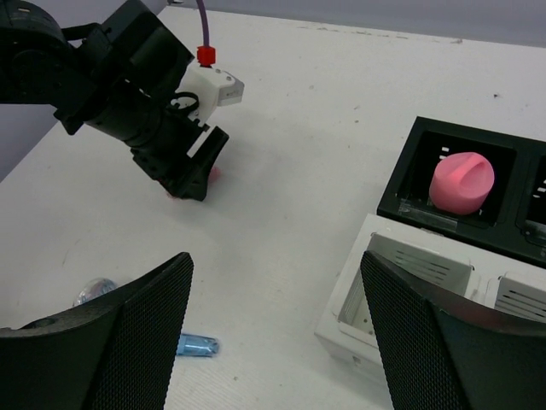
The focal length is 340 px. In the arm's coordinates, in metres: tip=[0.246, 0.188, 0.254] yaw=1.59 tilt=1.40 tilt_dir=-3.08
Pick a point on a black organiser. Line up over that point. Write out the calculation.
Black organiser: pixel (397, 184)
Going straight down, the gripper lands at: (335, 338)
Gap right in the picture ≈ 0.074 m
Gap up in the picture ≈ 0.102 m
Picture right, in the arm's axes = (cos(yaw), sin(yaw)) = (cos(1.59), sin(1.59)) = (-0.019, 1.000)
Picture up, in the arm's axes = (-sin(yaw), cos(yaw)) = (-1.000, -0.019)
Move = gap right · picture right + gap up · picture up = 0.074 · (-0.019, 1.000) + 0.102 · (-1.000, -0.019) = (-0.103, 0.072) m
Goal = tip + move = (0.246, 0.188) + (-0.103, 0.072) = (0.143, 0.260) m
Length of the move = √((-0.103)² + 0.072²) = 0.126 m
Lined up to begin with (within 0.02 m)? 0.126 ≥ 0.02, so no
